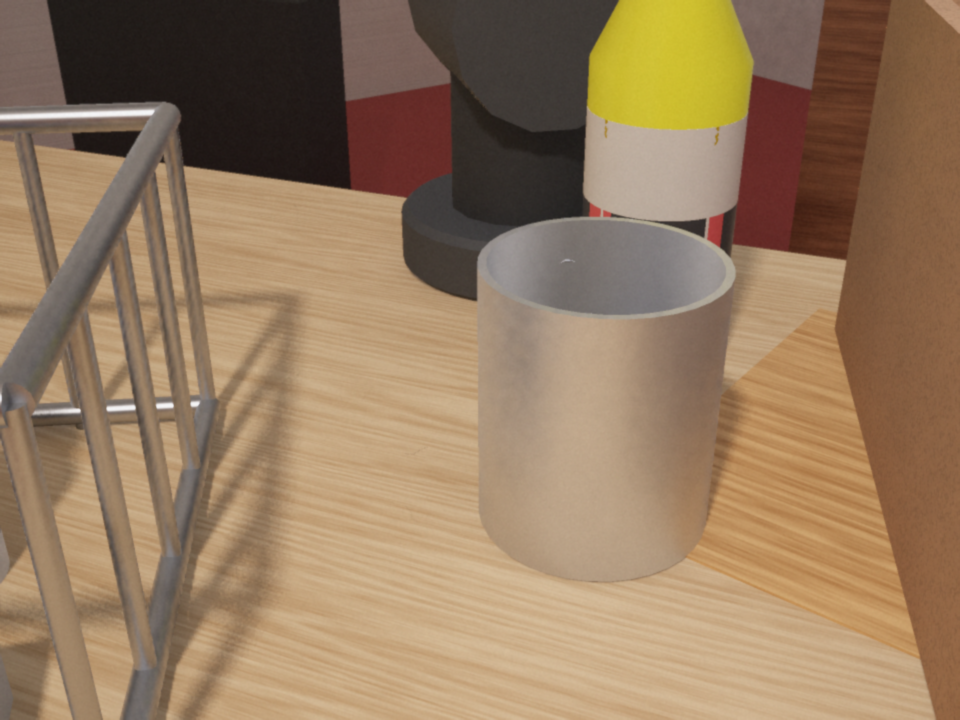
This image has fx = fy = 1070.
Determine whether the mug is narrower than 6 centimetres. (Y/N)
N.
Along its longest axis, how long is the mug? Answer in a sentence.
The length of the mug is about 13.1 centimetres.
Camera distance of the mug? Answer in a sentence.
The distance from the camera to the mug is 33.3 centimetres.
